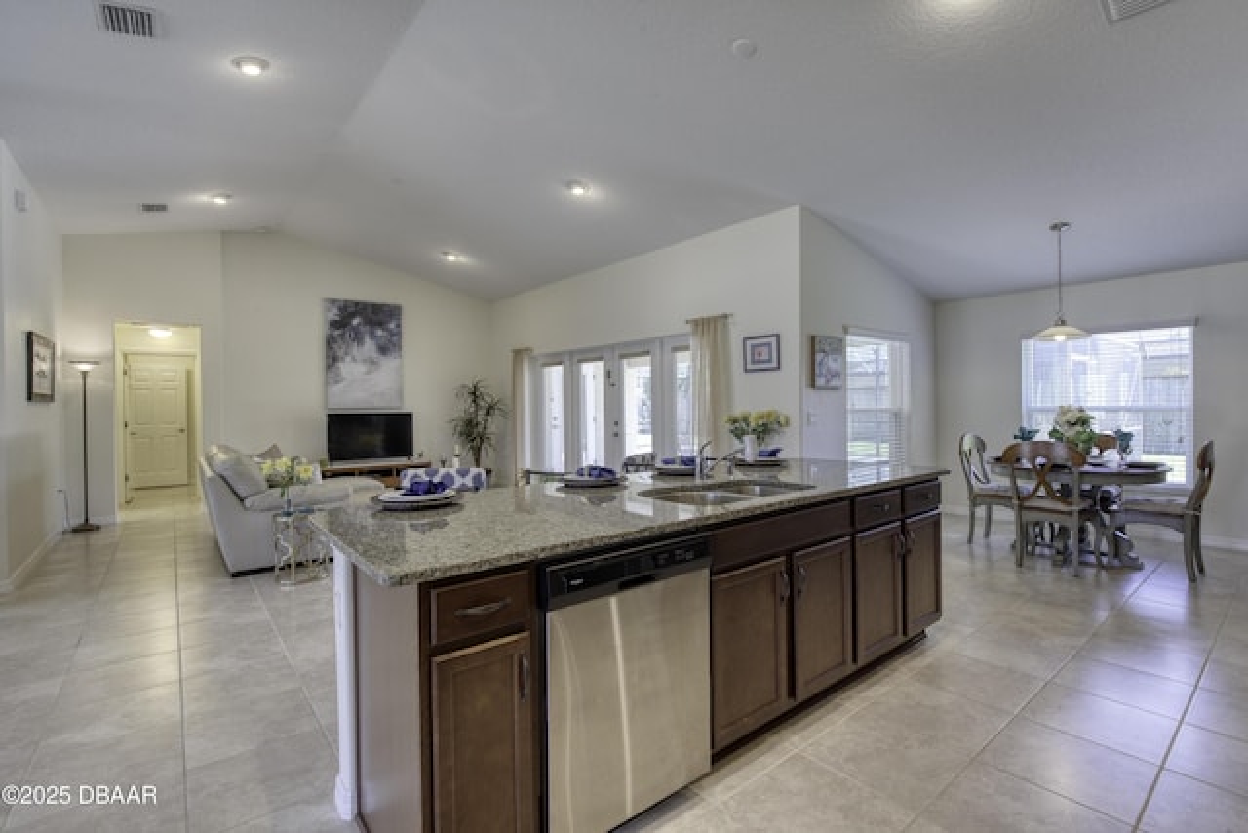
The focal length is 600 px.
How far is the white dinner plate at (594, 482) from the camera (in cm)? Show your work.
Edges: (561, 481), (627, 483)
True span ≈ 29.3 cm
Apparent span = √((627 - 561)² + (483 - 481)²) = 66 px
Depth = focal length · true span / apparent span = 600 · 29.3 / 66 = 266.4 cm
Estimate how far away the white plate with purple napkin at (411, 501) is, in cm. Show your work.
Edges: (373, 501), (461, 499)
True span ≈ 30.7 cm
Apparent span = √((461 - 373)² + (501 - 499)²) = 88 px
Depth = focal length · true span / apparent span = 600 · 30.7 / 88 = 209.3 cm
